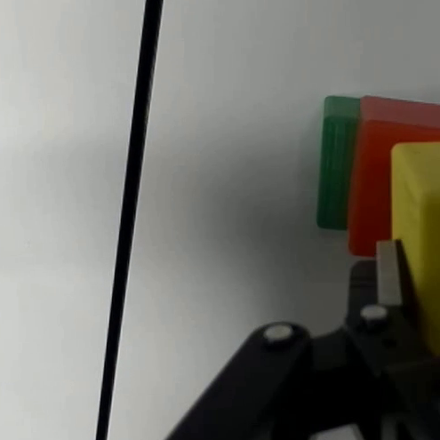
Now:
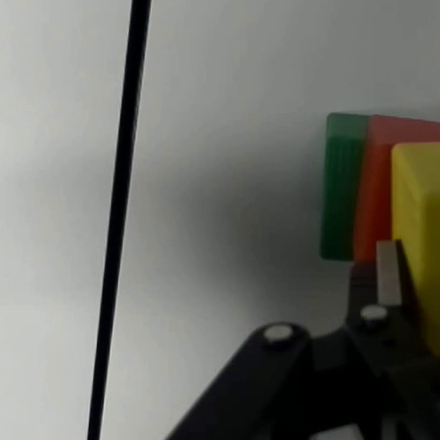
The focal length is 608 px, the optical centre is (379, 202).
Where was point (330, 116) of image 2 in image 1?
[326, 99]
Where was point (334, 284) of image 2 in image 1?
[333, 263]
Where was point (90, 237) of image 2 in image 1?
[104, 211]
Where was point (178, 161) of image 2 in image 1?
[186, 140]
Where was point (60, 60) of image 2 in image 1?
[77, 43]
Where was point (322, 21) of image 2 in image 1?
[321, 9]
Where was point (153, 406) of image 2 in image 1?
[161, 372]
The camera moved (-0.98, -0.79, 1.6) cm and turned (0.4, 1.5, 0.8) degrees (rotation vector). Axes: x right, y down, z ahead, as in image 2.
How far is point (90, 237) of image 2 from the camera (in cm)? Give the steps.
In image 1: (104, 211)
Lens distortion: small
With the camera's turn undone = (104, 211) rotated by (-0.4, -1.5, -0.8) degrees = (85, 219)
Shift in y = 219 − 237 = -18 px
Pixels from centre = 219 − 202 = 17 px
Depth = (focal length × move down − pixels from centre × move ahead) / shift = (608 × (-0.79) − 17 × 1.6) / (-18) = (-480.32 − 27.2) / (-18) = -507.52 / (-18) = 28.2 cm
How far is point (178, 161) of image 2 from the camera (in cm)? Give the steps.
In image 1: (186, 140)
Lens distortion: small
With the camera's turn undone = (186, 140) rotated by (-0.4, -1.5, -0.8) degrees = (168, 147)
Shift in y = 147 − 161 = -14 px
Pixels from centre = 147 − 202 = -55 px
Depth = (focal length × move down − pixels from centre × move ahead) / shift = (608 × (-0.79) − (-55) × 1.6) / (-14) = (-480.32 − (-88)) / (-14) = -392.32 / (-14) = 28.0 cm
